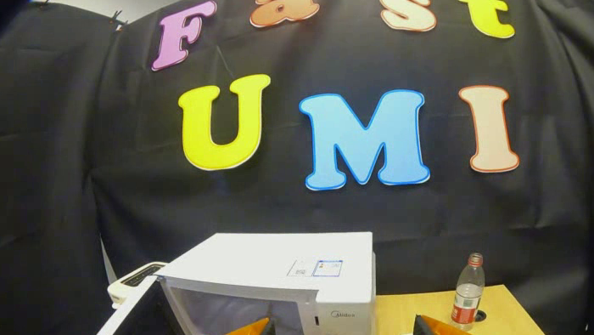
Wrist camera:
Do you see a white microwave anywhere? Yes or no?
=> Yes
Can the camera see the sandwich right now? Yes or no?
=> No
